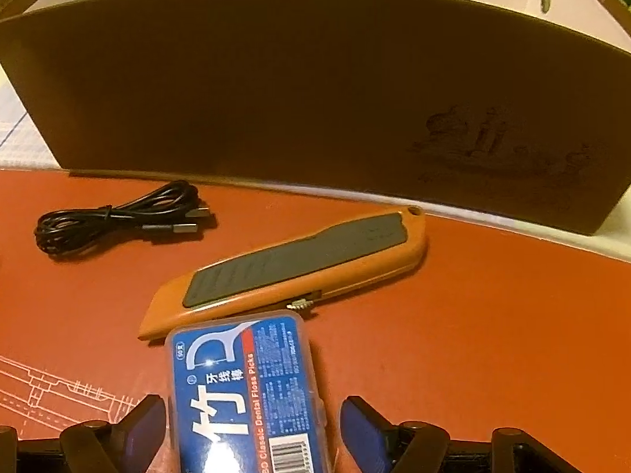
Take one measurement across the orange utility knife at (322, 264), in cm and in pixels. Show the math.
Physical size ~ 13.9 cm
Edge pixels: (141, 323), (425, 231)
Apparent size = sqrt((425 - 141)**2 + (323 - 231)**2) = 299 px
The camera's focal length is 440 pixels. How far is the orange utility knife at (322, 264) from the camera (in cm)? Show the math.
Distance from the camera = focal length * physical size / apparent size = 440 * 13.9 / 299 = 20.5 cm
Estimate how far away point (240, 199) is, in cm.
23.6
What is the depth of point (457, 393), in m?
0.17
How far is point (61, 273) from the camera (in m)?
0.22
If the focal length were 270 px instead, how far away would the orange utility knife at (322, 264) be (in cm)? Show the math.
Distance from the camera = focal length * physical size / apparent size = 270 * 13.9 / 299 = 12.6 cm
